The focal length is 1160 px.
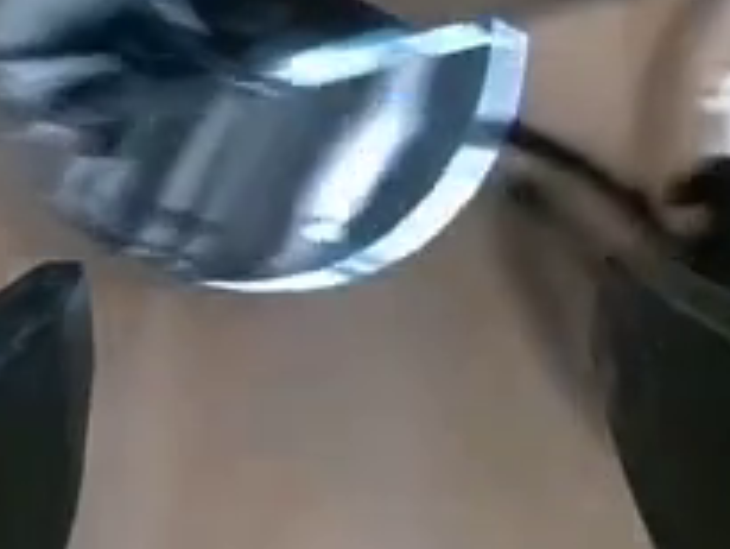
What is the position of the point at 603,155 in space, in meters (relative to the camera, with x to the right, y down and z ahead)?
(0.046, -0.024, 0.234)

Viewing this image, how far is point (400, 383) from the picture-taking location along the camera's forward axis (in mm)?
201

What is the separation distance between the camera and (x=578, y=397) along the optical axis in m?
0.214

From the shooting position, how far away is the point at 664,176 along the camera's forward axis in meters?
0.238

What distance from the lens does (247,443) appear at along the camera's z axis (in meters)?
0.188

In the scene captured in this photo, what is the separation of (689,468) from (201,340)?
0.109 metres

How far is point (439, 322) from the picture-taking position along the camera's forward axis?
20.8 centimetres

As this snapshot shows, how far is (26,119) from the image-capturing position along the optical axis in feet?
0.519

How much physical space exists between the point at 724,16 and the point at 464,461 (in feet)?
0.400

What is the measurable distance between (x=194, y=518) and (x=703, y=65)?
14.5 centimetres

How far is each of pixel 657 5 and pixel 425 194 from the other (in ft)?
0.338

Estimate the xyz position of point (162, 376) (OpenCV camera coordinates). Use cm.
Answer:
(-3.3, 1.6, 18.6)

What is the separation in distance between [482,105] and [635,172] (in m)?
0.062

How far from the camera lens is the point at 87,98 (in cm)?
15.9

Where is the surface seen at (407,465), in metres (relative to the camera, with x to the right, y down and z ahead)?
(0.006, 0.031, 0.197)

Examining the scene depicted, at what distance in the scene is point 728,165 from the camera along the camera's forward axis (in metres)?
0.235

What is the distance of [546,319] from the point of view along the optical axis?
0.217 meters
